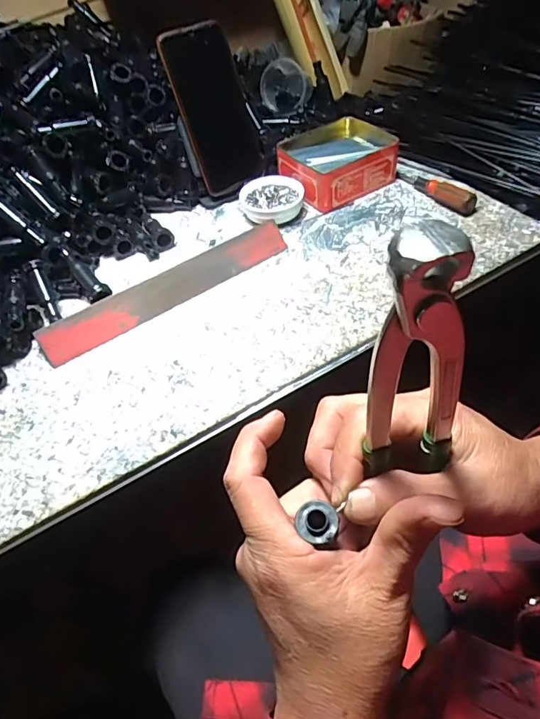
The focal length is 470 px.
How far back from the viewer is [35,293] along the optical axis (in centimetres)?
45.4

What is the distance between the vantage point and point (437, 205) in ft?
1.746

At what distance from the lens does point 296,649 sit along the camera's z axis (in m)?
0.193

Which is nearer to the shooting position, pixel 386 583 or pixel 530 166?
pixel 386 583

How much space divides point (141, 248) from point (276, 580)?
427 mm

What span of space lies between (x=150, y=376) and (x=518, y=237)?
39.7 cm

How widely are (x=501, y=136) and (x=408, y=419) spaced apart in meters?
0.510

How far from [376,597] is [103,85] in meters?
0.601

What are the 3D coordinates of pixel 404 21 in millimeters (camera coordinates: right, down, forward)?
(210, -527, 719)

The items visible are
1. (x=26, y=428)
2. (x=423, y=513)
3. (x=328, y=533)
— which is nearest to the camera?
(x=423, y=513)

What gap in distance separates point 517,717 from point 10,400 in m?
0.398

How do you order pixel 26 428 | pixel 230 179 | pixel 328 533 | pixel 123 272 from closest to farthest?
pixel 328 533, pixel 26 428, pixel 123 272, pixel 230 179

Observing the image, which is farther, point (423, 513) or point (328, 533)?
point (328, 533)

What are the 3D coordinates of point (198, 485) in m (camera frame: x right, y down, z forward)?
(-0.132, 0.232, 0.868)

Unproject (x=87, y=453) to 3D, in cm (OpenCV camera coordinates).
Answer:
(-13.9, 7.1, 36.0)

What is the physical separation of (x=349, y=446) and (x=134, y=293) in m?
0.303

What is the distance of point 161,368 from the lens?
40.9 centimetres

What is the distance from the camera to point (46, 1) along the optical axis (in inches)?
24.14

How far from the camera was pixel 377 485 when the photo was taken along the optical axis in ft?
0.686

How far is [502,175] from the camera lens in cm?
53.7

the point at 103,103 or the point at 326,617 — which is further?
the point at 103,103

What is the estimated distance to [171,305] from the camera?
1.510 feet

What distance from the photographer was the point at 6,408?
0.396 meters
